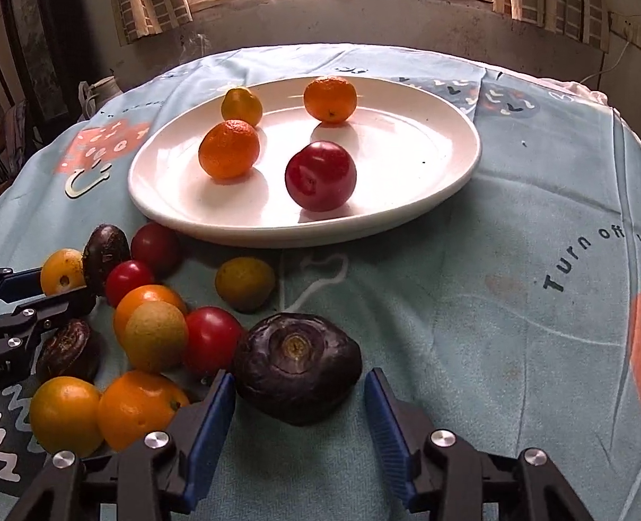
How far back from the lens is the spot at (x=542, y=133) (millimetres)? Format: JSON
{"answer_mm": 240}
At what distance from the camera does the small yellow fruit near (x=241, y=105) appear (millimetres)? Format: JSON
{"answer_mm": 259}
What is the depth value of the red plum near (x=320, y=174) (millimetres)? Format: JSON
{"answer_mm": 163}
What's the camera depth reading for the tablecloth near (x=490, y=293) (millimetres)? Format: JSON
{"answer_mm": 142}
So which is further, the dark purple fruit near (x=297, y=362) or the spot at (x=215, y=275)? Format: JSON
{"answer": "spot at (x=215, y=275)"}
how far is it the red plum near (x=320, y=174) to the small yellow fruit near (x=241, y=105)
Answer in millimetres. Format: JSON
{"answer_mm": 150}
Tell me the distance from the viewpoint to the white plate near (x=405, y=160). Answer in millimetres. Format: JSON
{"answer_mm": 223}
